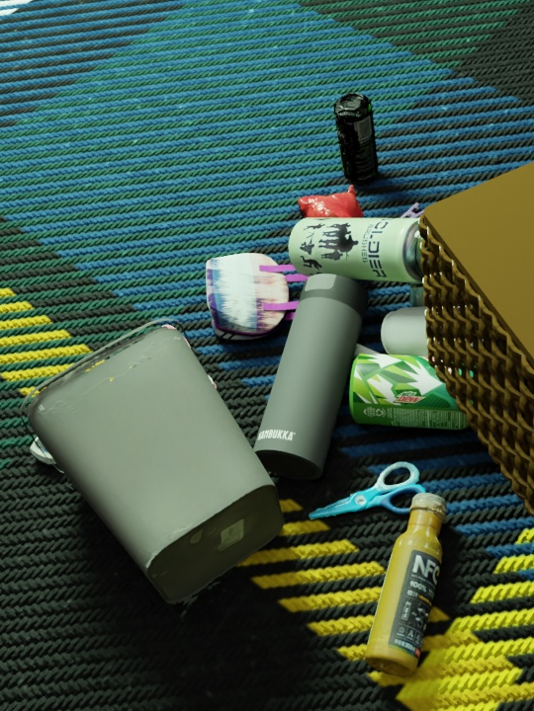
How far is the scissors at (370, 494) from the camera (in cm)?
102.3
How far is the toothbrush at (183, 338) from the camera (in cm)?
115.9
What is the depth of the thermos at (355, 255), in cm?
109.4
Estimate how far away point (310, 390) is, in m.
1.030
